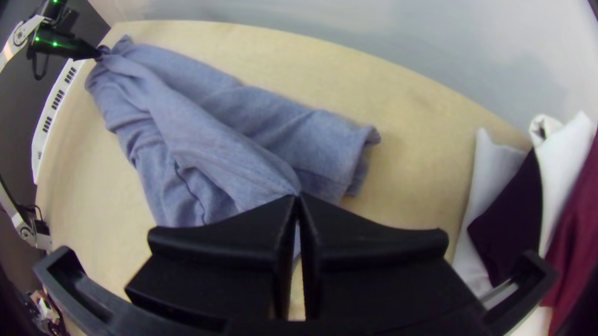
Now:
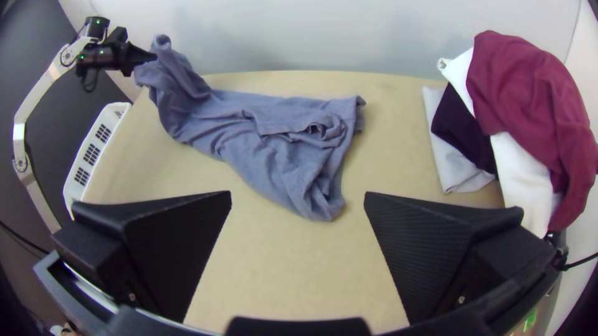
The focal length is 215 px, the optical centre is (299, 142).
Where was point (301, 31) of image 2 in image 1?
out of view
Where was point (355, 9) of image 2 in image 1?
out of view
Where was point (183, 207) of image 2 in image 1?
on the gripper
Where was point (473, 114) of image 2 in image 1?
[542, 254]
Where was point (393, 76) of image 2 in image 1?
[436, 87]
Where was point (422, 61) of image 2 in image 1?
[474, 68]
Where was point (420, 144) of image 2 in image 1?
hidden
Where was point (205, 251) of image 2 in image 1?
on the gripper
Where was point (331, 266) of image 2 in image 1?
out of view
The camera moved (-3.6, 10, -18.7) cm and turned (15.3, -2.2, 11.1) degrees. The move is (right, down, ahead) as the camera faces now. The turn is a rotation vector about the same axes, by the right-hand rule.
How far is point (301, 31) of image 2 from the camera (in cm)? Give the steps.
Match in image 1: out of view, so can't triangulate
Estimated depth: about 52.2 cm
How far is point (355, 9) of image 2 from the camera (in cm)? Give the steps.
Match in image 1: out of view, so can't triangulate
Estimated depth: about 42.3 cm
